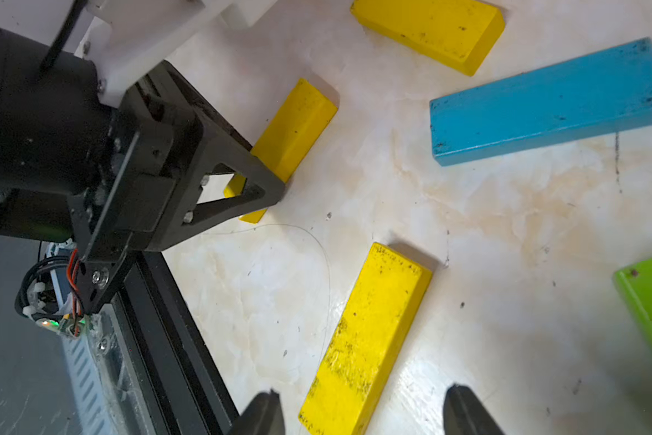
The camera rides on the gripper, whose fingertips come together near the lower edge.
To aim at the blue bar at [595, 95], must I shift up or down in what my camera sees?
Up.
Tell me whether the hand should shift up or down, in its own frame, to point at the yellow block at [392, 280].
Down.
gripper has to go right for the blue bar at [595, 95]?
Yep.
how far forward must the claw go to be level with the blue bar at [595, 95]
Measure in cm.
Approximately 9.0 cm.
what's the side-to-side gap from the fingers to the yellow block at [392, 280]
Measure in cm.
1.3 cm to the right.
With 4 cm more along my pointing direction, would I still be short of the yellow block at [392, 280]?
Yep.
